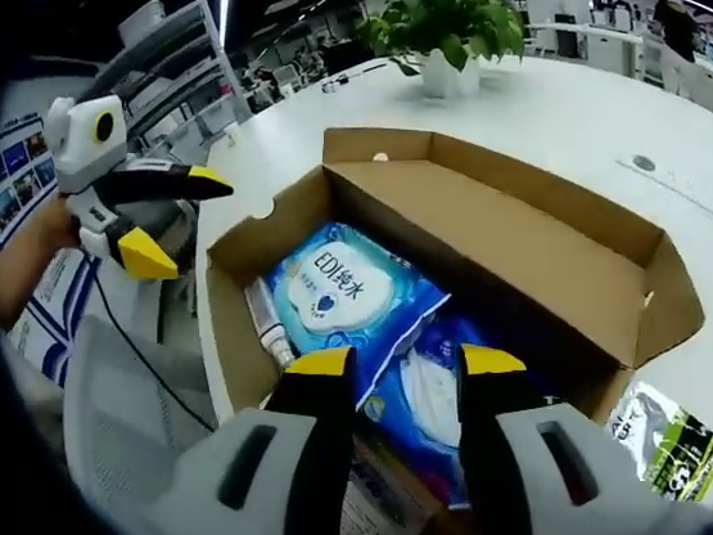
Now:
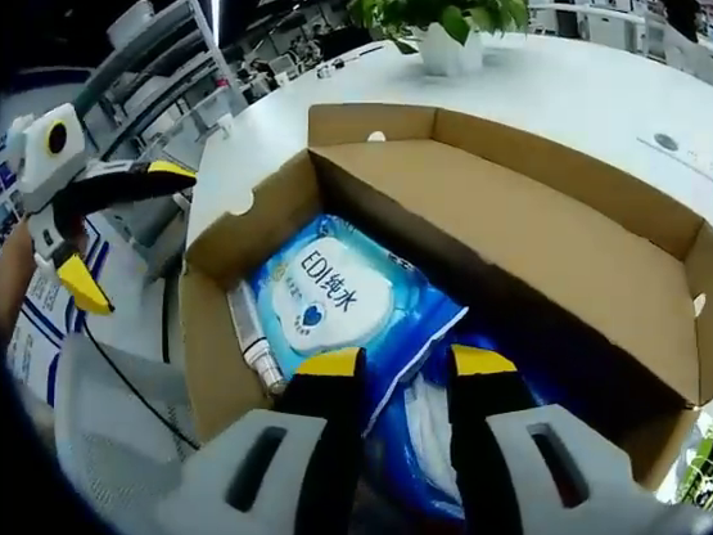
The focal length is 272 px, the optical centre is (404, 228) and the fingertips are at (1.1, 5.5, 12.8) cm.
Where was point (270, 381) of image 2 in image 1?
[284, 361]
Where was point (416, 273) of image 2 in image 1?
[412, 269]
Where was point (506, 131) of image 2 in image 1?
[493, 156]
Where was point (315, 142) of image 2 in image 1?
[329, 159]
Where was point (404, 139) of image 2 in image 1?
[404, 159]
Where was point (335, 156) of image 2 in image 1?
[347, 172]
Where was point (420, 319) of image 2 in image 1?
[413, 303]
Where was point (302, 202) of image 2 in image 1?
[315, 211]
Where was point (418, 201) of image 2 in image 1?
[416, 213]
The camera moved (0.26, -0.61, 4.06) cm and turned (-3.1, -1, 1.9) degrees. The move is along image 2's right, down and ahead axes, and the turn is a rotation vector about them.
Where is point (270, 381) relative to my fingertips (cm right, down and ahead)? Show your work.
Match in image 1: (284, 361)
Lens distortion: too large to triangulate
Depth by eye: about 15.1 cm
Right of the camera: about -9.4 cm
Down from the camera: about 10.7 cm
From the fingertips = (right, down, depth) - fingertips = (-9.4, 10.7, 15.1) - (1.1, 5.5, 12.8) = (-10.5, 5.2, 2.3) cm
Between the fingers? no
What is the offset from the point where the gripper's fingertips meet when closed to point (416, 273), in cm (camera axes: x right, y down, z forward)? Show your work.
Match in image 1: (412, 269)
Lens distortion: small
With the camera's turn undone = (412, 269) rotated by (3.1, 1, -1.9) degrees = (418, 254)
Parallax in y = 254 - 273 = -19 px
Pixels from centre = 254 - 228 = 26 px
Depth = (focal length * move down - pixels from centre * move ahead) / parallax = (272 * (-0.61) - 26 * 4.06) / (-19) = (-165.92 - 105.56) / (-19) = -271.48 / (-19) = 14.3 cm
Right of the camera = (x - centre x) * depth / focal length = (416 - 404) * 14.3 / 272 = 0.6 cm
Down from the camera = (y - centre y) * depth / focal length = (273 - 228) * 14.3 / 272 = 2.4 cm
From the fingertips = (right, down, depth) - fingertips = (0.6, 2.4, 14.3) - (1.1, 5.5, 12.8) = (-0.5, -3.1, 1.5) cm
Between the fingers? no
